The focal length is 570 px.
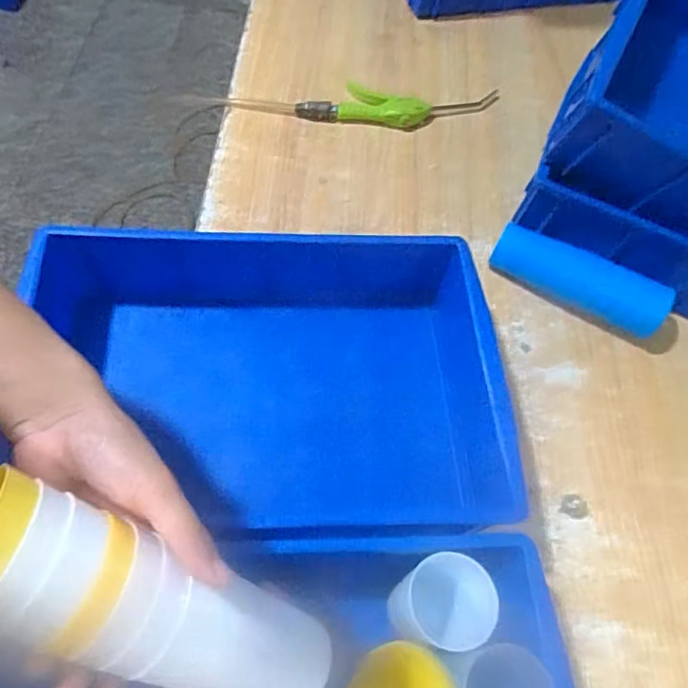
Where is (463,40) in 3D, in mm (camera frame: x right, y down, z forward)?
(173, -444, 847)

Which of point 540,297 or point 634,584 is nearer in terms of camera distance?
point 634,584

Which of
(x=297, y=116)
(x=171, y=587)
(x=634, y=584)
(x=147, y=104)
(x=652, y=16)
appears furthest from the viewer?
(x=147, y=104)

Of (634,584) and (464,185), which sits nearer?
(634,584)

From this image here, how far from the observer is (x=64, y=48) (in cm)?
170.8

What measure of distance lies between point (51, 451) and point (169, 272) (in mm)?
300

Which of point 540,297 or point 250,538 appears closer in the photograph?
point 250,538

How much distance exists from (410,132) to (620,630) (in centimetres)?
61.0

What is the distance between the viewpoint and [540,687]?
1.263 ft

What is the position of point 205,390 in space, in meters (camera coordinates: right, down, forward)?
(-0.138, 0.047, 0.554)

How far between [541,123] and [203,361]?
58.6 cm

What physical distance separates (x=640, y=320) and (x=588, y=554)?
0.850 feet

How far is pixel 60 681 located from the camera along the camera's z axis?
257 millimetres

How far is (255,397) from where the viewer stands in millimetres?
564

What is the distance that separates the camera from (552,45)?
91.3cm

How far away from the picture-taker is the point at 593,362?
0.630 meters

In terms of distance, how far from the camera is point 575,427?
23.44 inches

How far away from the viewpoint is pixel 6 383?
273mm

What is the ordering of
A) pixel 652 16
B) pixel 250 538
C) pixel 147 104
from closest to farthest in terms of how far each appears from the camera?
pixel 250 538 → pixel 652 16 → pixel 147 104

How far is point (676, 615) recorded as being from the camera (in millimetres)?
524

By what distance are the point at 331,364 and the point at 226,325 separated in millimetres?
117

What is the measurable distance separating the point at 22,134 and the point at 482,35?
135.2cm

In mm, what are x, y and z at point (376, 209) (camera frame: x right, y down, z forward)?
(38, -165, 702)
